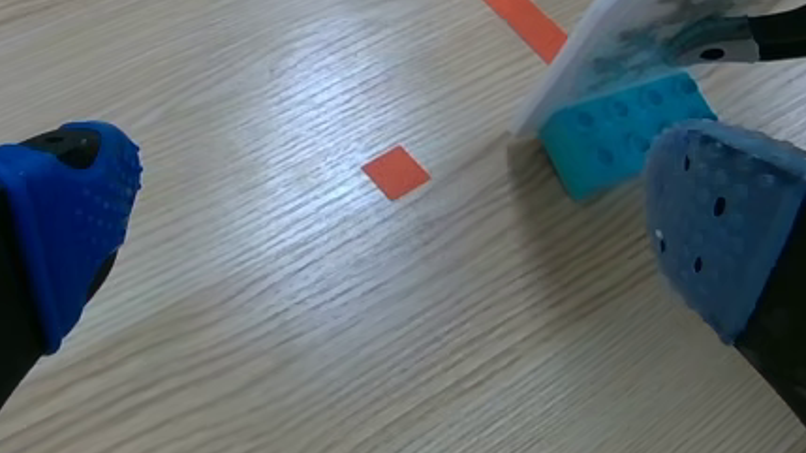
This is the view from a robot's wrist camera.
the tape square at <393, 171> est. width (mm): 18
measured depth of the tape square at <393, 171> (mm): 283
